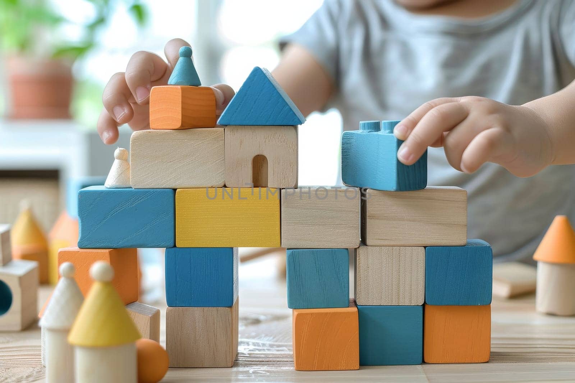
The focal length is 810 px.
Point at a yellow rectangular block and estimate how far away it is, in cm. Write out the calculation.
Location: (228, 218)
Edges: (176, 218), (278, 218)
Size in pixels = 278 - 176 = 102 px
Real size ~ 6.4 cm
Depth = focal length * real size / size in pixels = 810 * 6.4 / 102 = 50.8 cm
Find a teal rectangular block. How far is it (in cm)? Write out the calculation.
Location: (126, 218)
Edges: (79, 217), (174, 218)
Size in pixels = sqrt((174 - 79)**2 + (218 - 217)**2) = 95 px
Real size ~ 5.9 cm
Depth = focal length * real size / size in pixels = 810 * 5.9 / 95 = 50.3 cm
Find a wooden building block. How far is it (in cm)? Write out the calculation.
Location: (415, 218)
Edges: (362, 219), (465, 215)
Size in pixels = sqrt((465 - 362)**2 + (219 - 215)**2) = 103 px
Real size ~ 6.4 cm
Depth = focal length * real size / size in pixels = 810 * 6.4 / 103 = 50.3 cm
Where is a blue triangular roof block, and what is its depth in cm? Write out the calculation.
Location: (260, 103)
Edges: (229, 102), (296, 107)
Size in pixels = sqrt((296 - 229)**2 + (107 - 102)**2) = 67 px
Real size ~ 4.1 cm
Depth = focal length * real size / size in pixels = 810 * 4.1 / 67 = 49.6 cm
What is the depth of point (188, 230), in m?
0.502
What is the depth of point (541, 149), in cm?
52.2
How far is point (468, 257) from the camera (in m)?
0.504
